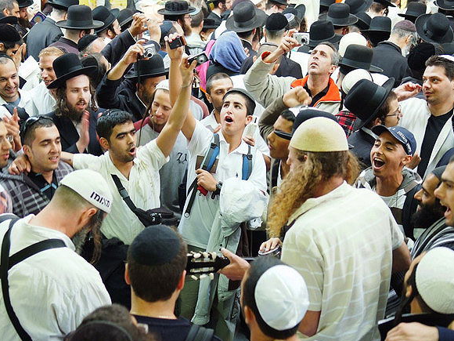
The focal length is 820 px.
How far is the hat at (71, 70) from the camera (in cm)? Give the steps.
Opposite edges: (47, 86), (98, 69)
Actual span ≈ 31.0 cm
Span in the image = sqrt((98 - 47)^2 + (86 - 69)^2) = 54 px
Distance = focal length * actual span / span in the image = 820 * 31.0 / 54 = 470.7 cm
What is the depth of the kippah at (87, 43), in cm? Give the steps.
Opposite edges: (78, 51), (95, 34)
Actual span ≈ 15.5 cm
Span in the image = sqrt((95 - 78)^2 + (51 - 34)^2) = 24 px
Distance = focal length * actual span / span in the image = 820 * 15.5 / 24 = 529.6 cm
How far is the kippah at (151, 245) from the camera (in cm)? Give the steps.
Opposite edges: (129, 245), (181, 245)
Actual span ≈ 14.7 cm
Span in the image = 181 - 129 = 52 px
Distance = focal length * actual span / span in the image = 820 * 14.7 / 52 = 231.8 cm
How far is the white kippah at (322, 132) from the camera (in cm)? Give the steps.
Opposite edges: (288, 145), (348, 145)
Actual span ≈ 19.5 cm
Span in the image = 348 - 288 = 60 px
Distance = focal length * actual span / span in the image = 820 * 19.5 / 60 = 266.5 cm
